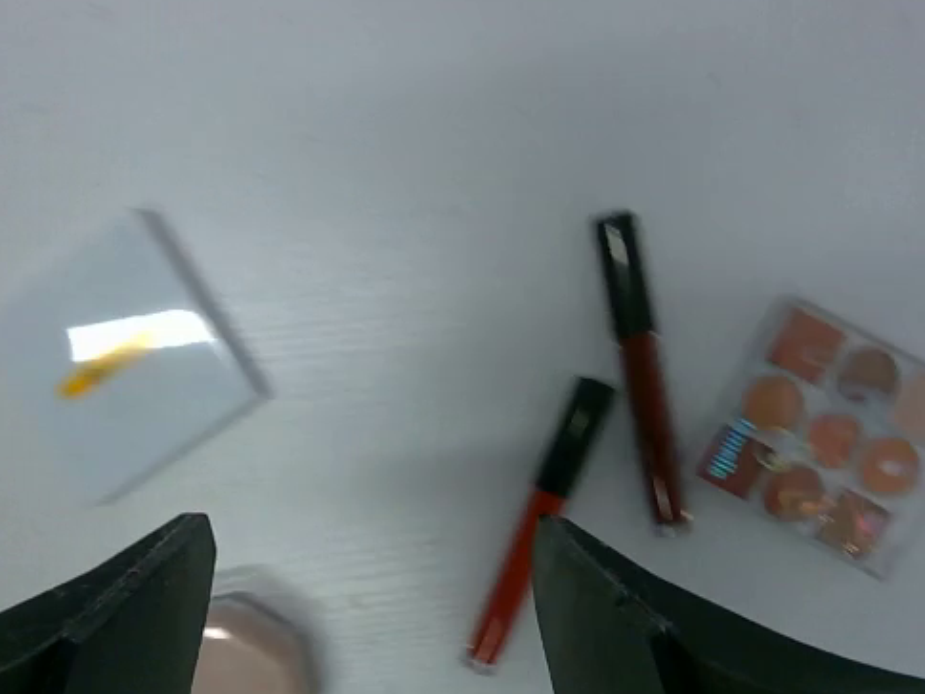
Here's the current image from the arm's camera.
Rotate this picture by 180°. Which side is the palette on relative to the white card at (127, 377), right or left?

Left.

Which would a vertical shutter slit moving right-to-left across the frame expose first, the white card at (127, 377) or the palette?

The palette.

